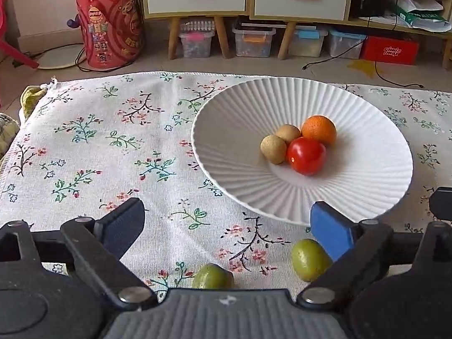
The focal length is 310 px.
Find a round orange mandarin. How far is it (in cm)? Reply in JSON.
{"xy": [319, 130], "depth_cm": 29.0}
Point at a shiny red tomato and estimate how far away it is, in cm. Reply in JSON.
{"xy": [306, 155], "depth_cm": 27.2}
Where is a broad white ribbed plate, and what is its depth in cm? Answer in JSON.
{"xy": [237, 114], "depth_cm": 31.8}
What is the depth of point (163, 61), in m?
1.192
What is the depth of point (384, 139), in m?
0.289
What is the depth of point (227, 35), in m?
1.189
